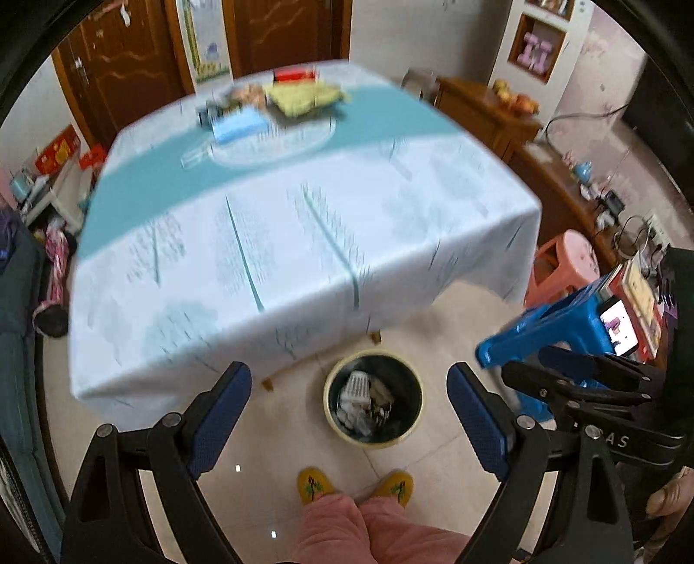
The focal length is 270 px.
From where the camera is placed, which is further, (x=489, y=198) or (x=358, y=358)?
(x=358, y=358)

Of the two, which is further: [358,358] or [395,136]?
[358,358]

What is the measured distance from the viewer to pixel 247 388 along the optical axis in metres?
0.105

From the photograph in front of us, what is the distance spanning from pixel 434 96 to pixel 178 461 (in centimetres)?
174.1

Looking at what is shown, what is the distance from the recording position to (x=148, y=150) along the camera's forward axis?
0.347 metres

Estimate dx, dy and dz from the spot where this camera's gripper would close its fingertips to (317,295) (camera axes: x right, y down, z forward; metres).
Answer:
(-0.024, -0.033, 0.101)

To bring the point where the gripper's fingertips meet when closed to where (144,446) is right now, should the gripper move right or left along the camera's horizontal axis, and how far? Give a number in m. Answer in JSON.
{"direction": "left", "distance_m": 0.064}

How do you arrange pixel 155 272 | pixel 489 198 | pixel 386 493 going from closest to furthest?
pixel 155 272 < pixel 489 198 < pixel 386 493

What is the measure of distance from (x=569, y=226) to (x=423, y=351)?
0.918 metres

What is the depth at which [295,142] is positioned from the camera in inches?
13.07

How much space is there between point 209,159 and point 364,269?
0.941 ft

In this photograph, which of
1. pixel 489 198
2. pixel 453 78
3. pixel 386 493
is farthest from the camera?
pixel 453 78

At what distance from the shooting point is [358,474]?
0.699 metres

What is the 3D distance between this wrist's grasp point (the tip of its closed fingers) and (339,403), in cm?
66.5

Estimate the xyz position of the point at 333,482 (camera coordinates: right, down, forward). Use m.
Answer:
(-0.037, 0.589, 0.684)

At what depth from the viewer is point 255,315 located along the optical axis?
219 millimetres

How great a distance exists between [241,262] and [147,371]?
0.146m

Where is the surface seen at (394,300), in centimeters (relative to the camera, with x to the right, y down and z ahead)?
(5.9, 0.8, 31.9)

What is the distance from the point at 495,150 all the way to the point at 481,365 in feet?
3.268

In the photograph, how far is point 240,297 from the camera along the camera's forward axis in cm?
22.6

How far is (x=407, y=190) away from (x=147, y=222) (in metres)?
0.331

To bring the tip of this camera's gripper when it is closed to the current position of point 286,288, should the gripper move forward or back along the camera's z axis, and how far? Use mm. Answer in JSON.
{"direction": "forward", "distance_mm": 100}

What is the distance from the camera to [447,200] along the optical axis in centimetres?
28.8

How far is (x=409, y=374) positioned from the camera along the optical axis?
0.623 meters

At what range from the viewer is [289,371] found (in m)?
0.836

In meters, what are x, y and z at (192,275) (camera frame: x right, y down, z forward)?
(-0.152, -0.018, 0.234)

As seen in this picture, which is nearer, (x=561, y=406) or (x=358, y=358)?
(x=561, y=406)
